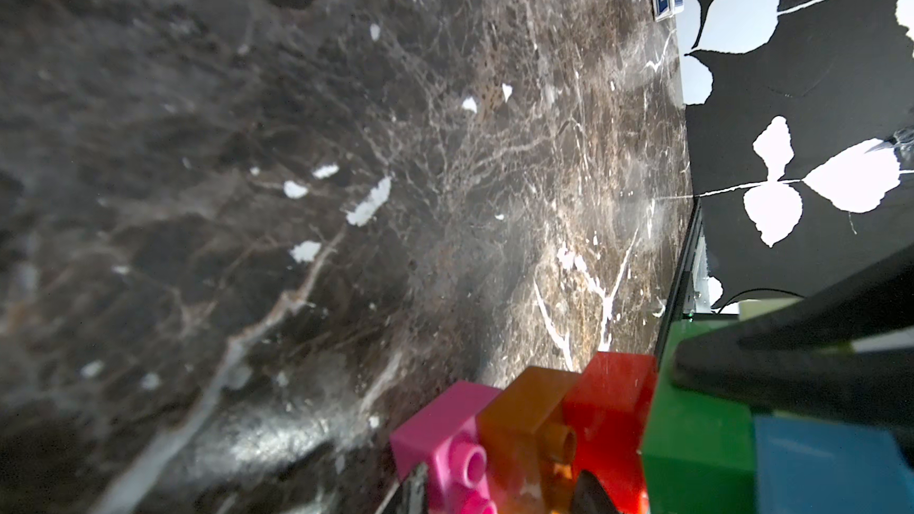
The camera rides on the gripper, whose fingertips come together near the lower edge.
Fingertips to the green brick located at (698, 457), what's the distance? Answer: 5.3 cm
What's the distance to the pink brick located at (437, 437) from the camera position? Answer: 9.4 cm
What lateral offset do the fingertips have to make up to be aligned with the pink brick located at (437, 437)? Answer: 1.4 cm left
